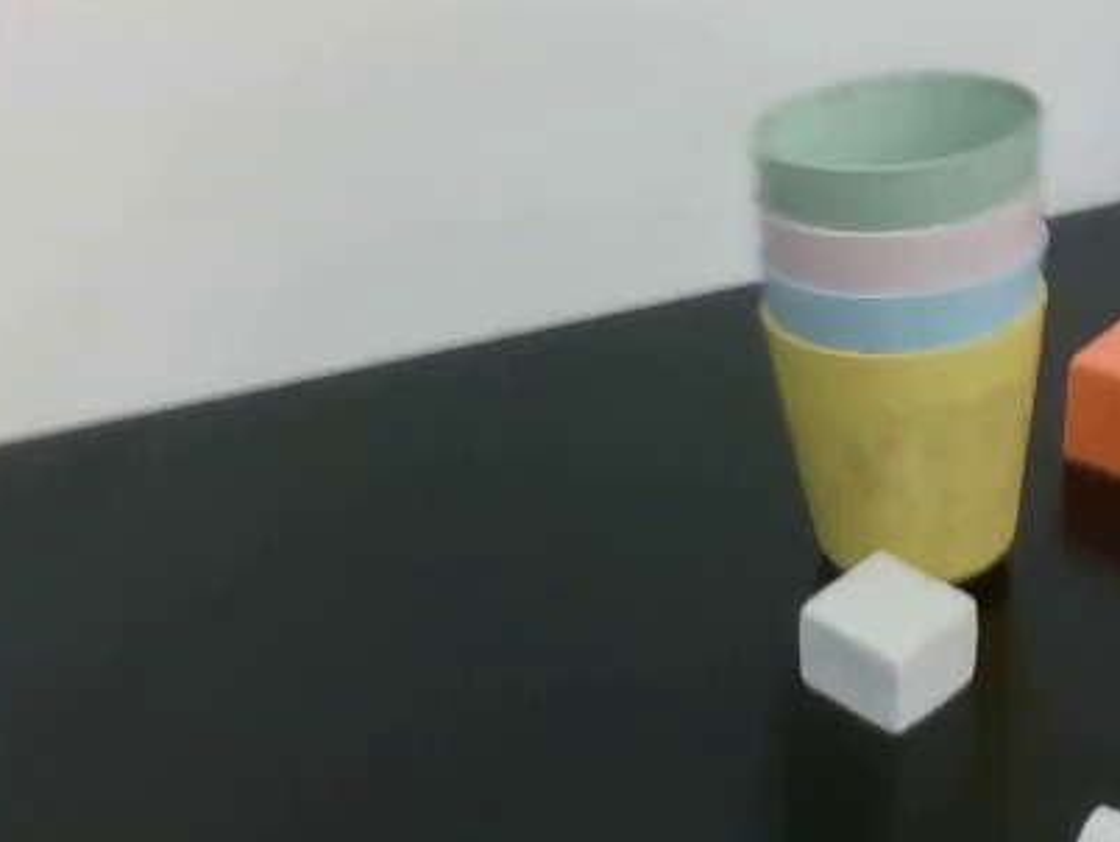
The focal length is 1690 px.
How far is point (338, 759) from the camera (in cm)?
45.4
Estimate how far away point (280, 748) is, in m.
0.460
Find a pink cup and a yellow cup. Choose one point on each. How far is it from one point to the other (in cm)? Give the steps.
Pink cup: pixel (973, 249), depth ≈ 42.7 cm
Yellow cup: pixel (909, 441), depth ≈ 46.7 cm
Difference across the image ≈ 4.9 cm
Depth difference = 46.7 − 42.7 = 4.0 cm
Straight-line distance = √(difference across the image² + depth difference²) = √(4.9² + 4.0²) = 6.3 cm
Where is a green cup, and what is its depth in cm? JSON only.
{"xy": [862, 138], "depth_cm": 47.6}
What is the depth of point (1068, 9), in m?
0.683
